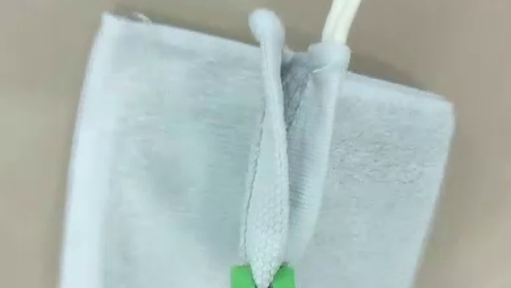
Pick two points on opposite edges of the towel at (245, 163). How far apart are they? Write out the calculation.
Actual size ≈ 20.5 cm
Endpoints: (73, 148), (440, 181)
Size in pixels = √((440 - 73)² + (181 - 148)²) = 368 px
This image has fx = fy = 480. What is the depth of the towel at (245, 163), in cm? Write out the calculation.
Depth = focal length · actual size / size in pixels = 480 · 20.5 / 368 = 26.7 cm
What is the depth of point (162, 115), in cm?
24.4
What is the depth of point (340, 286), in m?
0.268
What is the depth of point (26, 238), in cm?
25.5
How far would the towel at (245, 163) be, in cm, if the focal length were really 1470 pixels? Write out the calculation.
Depth = focal length · actual size / size in pixels = 1470 · 20.5 / 368 = 81.9 cm
